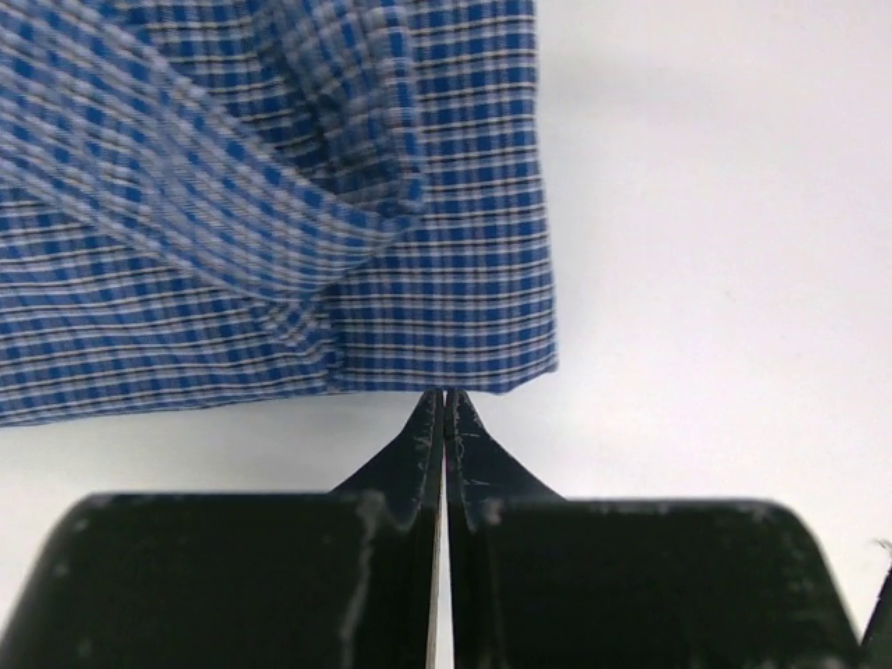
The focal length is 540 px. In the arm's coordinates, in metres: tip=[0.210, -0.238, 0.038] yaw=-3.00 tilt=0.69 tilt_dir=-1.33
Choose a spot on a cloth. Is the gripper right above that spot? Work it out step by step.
Cloth: at (268, 198)
Where the gripper would land: (451, 375)
Error right in the picture ≈ -0.034 m
Error up in the picture ≈ 0.052 m
Picture right, in the arm's axes = (cos(yaw), sin(yaw)) = (cos(-3.00), sin(-3.00)) = (-0.990, -0.141)
Picture up, in the arm's axes = (-sin(yaw), cos(yaw)) = (0.141, -0.990)
Move = error right · picture right + error up · picture up = -0.034 · (-0.990, -0.141) + 0.052 · (0.141, -0.990) = (0.041, -0.047) m
Goal = tip + move = (0.210, -0.238) + (0.041, -0.047) = (0.251, -0.285) m
Distance to move = √(0.041² + (-0.047)²) = 0.062 m
Lined up (within 0.02 m)? 0.062 ≥ 0.02, so no
